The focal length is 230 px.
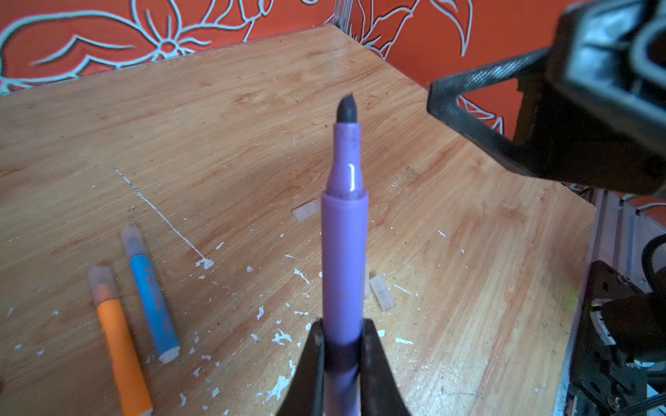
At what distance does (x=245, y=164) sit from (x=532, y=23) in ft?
1.849

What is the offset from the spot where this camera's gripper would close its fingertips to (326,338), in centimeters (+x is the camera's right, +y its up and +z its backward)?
(-0.3, 0.7, 1.6)

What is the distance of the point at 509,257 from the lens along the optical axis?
0.330m

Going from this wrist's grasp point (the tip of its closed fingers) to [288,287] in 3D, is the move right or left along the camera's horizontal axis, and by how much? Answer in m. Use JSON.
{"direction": "left", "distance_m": 0.053}

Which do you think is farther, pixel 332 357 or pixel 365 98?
pixel 365 98

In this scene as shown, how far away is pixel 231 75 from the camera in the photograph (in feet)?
1.410

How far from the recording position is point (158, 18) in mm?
404

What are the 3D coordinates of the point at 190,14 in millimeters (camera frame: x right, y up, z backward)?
(-276, 321, -432)

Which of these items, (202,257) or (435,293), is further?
(435,293)

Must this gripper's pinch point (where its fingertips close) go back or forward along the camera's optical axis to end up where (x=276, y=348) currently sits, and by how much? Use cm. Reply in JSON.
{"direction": "forward", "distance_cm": 12.7}

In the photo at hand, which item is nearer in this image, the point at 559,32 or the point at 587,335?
the point at 559,32

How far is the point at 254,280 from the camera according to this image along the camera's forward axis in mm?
249

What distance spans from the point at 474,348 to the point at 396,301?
9.3 cm

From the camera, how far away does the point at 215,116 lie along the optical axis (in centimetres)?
36.7

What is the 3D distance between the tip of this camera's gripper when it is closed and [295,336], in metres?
0.159

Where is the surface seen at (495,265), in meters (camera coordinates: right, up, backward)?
(0.213, -0.083, -0.318)

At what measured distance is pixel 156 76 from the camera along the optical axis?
0.389 metres

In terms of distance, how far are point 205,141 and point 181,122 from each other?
5.3 centimetres

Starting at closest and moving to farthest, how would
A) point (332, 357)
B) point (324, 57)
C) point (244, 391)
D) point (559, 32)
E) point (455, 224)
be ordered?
1. point (559, 32)
2. point (332, 357)
3. point (244, 391)
4. point (455, 224)
5. point (324, 57)

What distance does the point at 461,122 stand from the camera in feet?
0.410

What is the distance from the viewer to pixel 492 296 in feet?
0.958

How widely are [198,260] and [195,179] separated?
0.106 metres

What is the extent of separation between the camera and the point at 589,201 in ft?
1.497

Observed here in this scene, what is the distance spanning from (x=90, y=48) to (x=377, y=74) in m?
0.511

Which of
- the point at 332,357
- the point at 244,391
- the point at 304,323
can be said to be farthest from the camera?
the point at 304,323

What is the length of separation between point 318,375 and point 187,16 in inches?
23.07

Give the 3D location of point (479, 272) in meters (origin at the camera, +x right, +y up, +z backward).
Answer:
(0.185, -0.089, -0.308)
